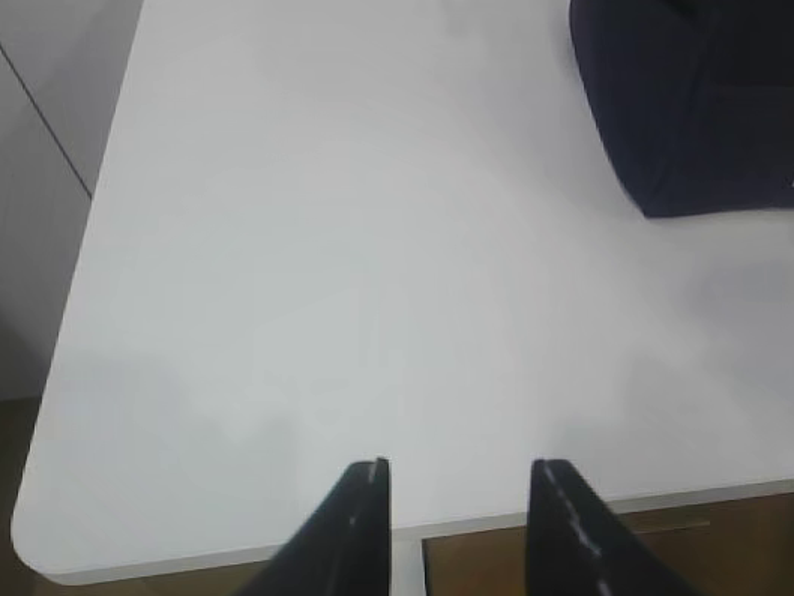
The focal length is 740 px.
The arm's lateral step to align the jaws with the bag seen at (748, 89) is 0.138 m right.
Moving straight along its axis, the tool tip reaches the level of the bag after 0.269 m.
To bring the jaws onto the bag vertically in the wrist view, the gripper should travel 0.051 m up.
